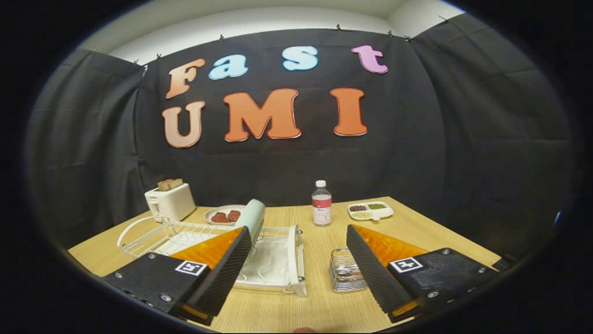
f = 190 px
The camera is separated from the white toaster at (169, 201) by 0.56 meters.
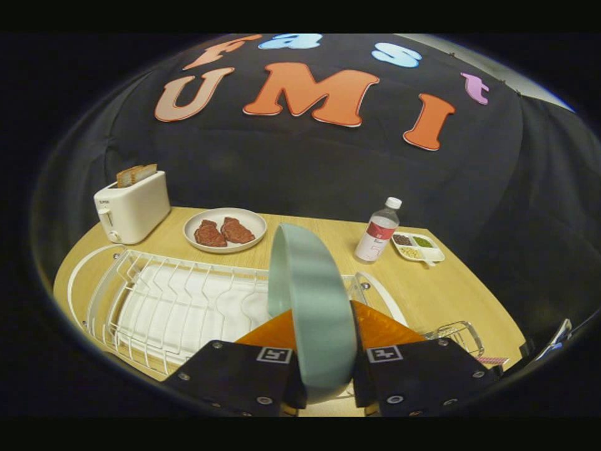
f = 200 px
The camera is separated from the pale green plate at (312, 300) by 0.09 meters.
